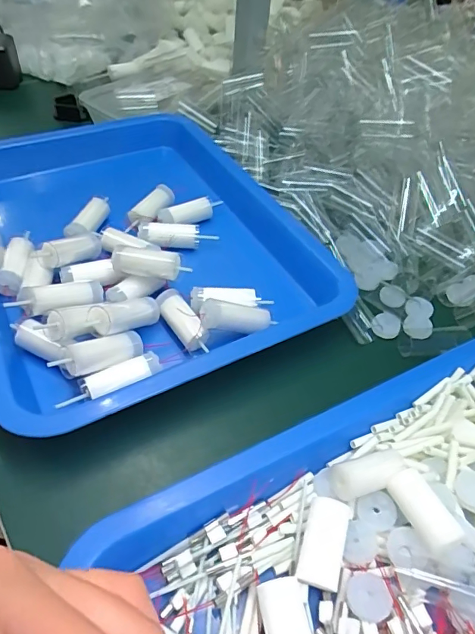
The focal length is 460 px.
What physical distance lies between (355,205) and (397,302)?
0.11 metres

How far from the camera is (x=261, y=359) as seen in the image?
1.023ft

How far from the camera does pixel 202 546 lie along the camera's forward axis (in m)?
0.24

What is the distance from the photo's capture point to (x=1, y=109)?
576 millimetres

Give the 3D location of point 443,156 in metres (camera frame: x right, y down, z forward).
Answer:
(0.188, -0.146, 0.423)

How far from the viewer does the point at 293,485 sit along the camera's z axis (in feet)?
0.86

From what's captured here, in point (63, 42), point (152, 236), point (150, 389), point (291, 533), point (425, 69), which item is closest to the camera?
point (291, 533)

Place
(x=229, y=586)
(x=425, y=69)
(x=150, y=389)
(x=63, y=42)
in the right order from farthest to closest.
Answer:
(x=63, y=42) → (x=425, y=69) → (x=150, y=389) → (x=229, y=586)

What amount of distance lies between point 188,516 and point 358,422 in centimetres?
11.1

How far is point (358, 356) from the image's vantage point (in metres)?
0.35

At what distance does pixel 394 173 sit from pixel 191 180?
223 mm

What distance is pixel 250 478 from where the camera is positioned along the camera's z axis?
24.7 cm

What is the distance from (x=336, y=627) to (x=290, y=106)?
464 mm

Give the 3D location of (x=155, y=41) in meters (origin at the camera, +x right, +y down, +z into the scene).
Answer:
(-0.118, -0.398, 0.670)

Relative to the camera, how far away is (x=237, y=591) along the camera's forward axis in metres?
0.22

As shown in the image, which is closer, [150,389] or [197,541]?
[197,541]

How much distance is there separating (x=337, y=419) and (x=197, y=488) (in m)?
0.09

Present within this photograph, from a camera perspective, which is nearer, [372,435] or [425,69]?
[372,435]

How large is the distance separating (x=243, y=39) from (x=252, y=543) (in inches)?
23.51

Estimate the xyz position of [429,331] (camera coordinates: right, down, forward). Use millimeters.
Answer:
(147, 11, 354)

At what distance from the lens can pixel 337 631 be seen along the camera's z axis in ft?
0.72

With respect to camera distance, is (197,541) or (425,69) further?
(425,69)

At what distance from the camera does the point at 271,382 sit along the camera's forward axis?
31.9 cm
